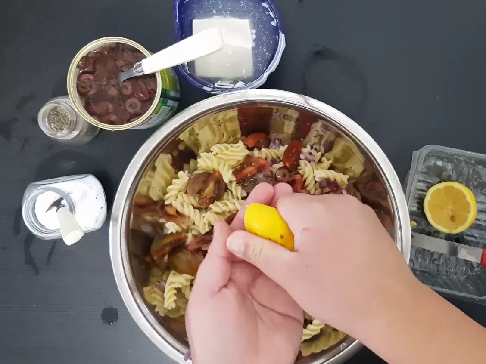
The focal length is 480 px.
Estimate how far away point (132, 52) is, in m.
0.507
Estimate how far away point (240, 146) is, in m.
0.537
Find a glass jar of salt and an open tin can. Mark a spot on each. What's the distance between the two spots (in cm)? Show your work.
Glass jar of salt: at (70, 196), depth ~ 53.3 cm
Open tin can: at (160, 100), depth ~ 49.6 cm
Offset in the image plane ~ 15.1 cm
Depth offset = 53.3 - 49.6 = 3.7 cm
Straight-line distance = sqrt(offset in the image plane**2 + depth offset**2) = sqrt(15.1**2 + 3.7**2) = 15.5 cm
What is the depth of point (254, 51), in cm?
54.2
